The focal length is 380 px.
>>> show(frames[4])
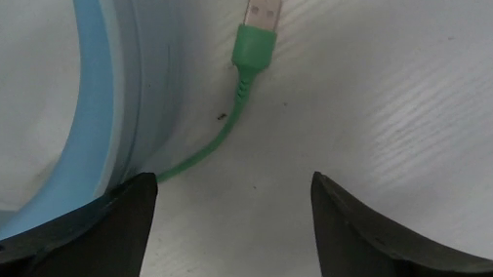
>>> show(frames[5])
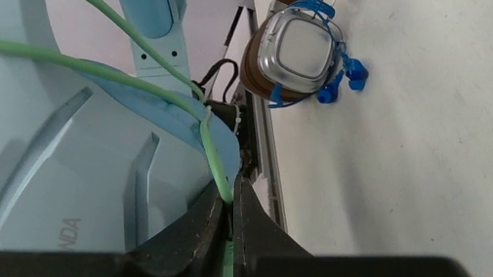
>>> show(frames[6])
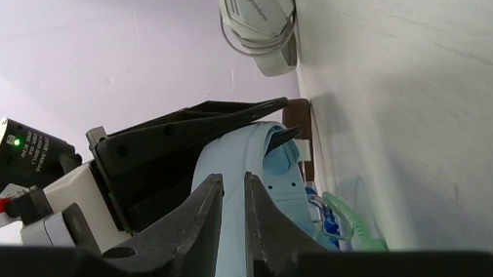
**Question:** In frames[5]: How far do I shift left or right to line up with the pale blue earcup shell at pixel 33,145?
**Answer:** left 5.6 centimeters

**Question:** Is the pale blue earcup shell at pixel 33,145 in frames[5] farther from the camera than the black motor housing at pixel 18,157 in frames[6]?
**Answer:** no

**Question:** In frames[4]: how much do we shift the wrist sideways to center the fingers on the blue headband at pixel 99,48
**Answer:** left 3.9 centimeters

